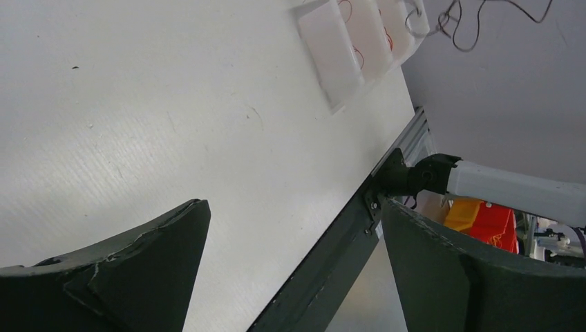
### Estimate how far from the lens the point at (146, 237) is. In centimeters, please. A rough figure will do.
9 cm

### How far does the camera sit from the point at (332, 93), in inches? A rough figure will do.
21 in

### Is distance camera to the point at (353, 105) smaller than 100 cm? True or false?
True

